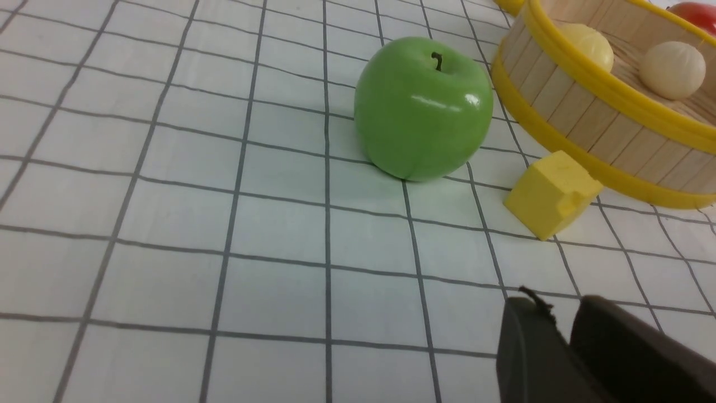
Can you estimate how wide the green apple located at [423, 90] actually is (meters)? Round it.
about 0.08 meters
